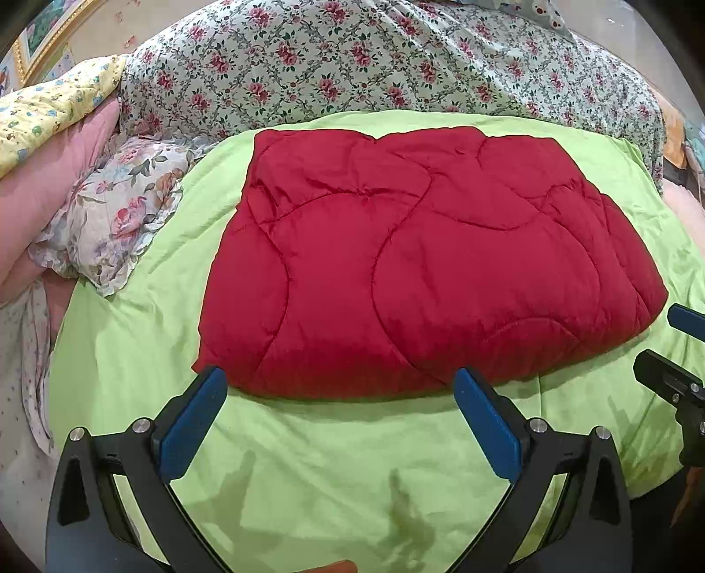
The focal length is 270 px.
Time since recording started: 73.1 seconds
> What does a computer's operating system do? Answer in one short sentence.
It manages the computer's hardware and lets other programs run.
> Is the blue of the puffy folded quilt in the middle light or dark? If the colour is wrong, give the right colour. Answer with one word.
Red
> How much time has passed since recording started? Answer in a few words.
73.1 seconds
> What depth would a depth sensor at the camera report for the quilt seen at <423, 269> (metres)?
0.18 m
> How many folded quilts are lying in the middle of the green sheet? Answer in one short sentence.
There is one folded quilt in the middle of the green sheet.
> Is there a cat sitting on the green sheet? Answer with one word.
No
